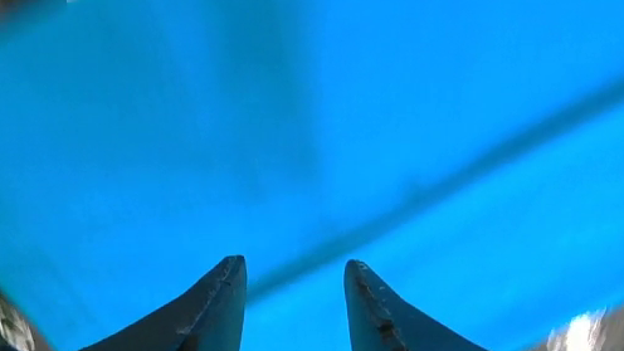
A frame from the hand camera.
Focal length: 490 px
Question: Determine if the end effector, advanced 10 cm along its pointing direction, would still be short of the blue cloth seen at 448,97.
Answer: No

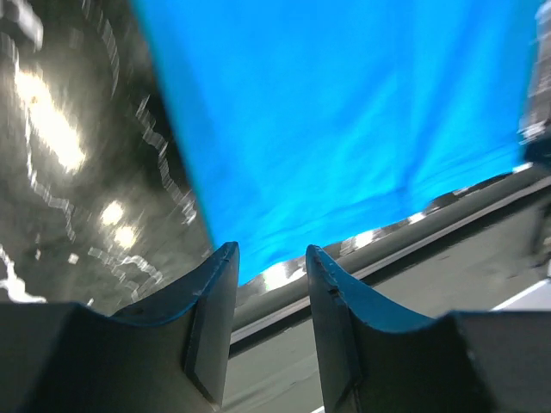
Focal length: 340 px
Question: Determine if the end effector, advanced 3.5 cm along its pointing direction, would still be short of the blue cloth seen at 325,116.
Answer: Yes

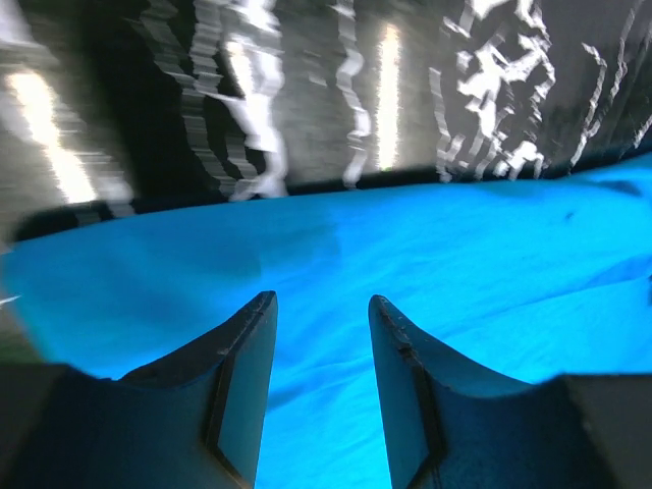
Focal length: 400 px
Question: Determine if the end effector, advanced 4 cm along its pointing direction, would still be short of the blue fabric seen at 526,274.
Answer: Yes

